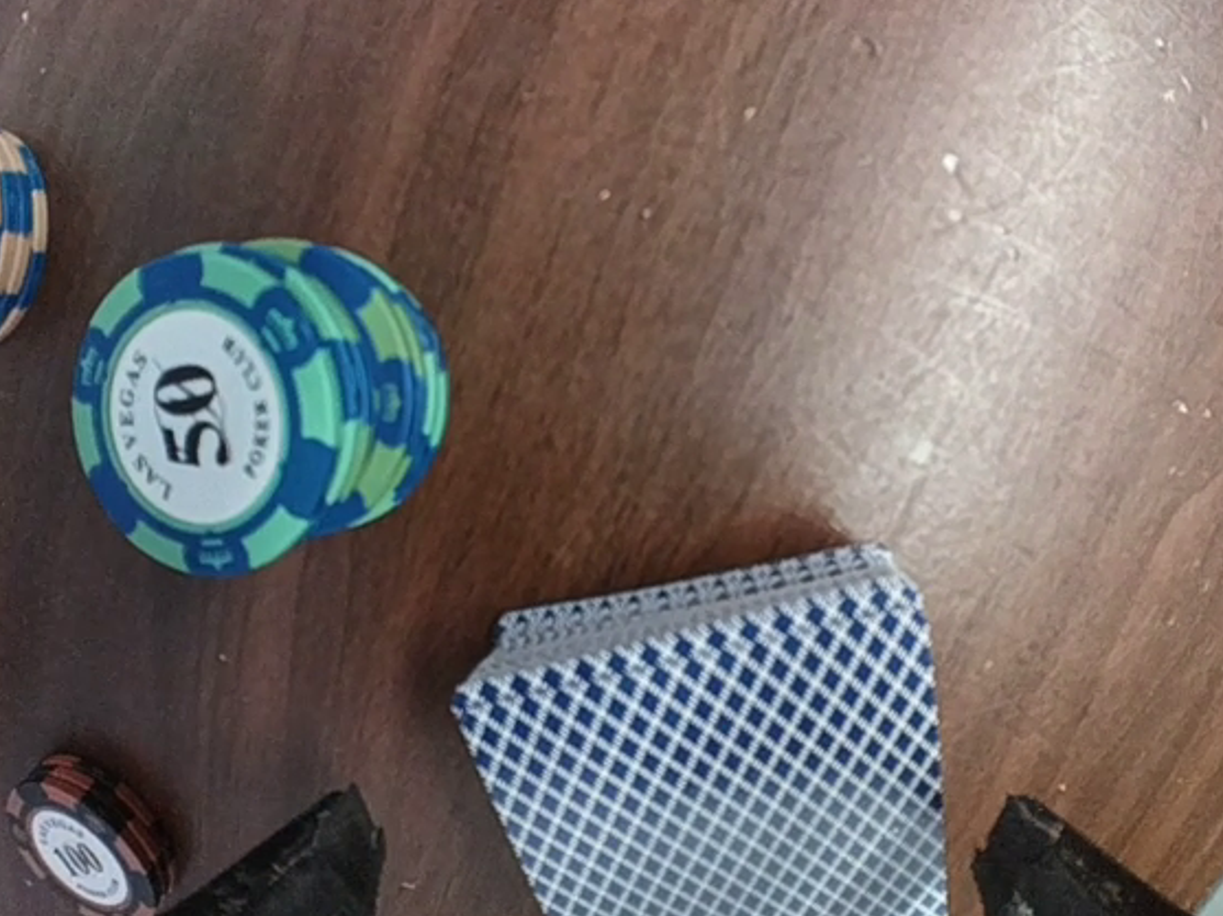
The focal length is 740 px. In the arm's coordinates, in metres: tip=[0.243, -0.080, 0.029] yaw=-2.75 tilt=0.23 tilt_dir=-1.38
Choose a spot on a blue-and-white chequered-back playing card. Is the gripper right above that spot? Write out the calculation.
Blue-and-white chequered-back playing card: pixel (708, 752)
Spot straight below the gripper: (679, 839)
Gap right in the picture ≈ 0.004 m
Gap up in the picture ≈ 0.016 m
Picture right, in the arm's axes = (cos(yaw), sin(yaw)) = (cos(-2.75), sin(-2.75)) = (-0.924, -0.382)
Picture up, in the arm's axes = (-sin(yaw), cos(yaw)) = (0.382, -0.924)
Move = gap right × picture right + gap up × picture up = 0.004 × (-0.924, -0.382) + 0.016 × (0.382, -0.924) = (0.002, -0.016) m
New position = tip + move = (0.243, -0.080) + (0.002, -0.016) = (0.245, -0.096) m
Length of the move = √(0.002² + (-0.016)²) = 0.016 m
Lined up (within 0.02 m)? 0.016 < 0.02, so yes
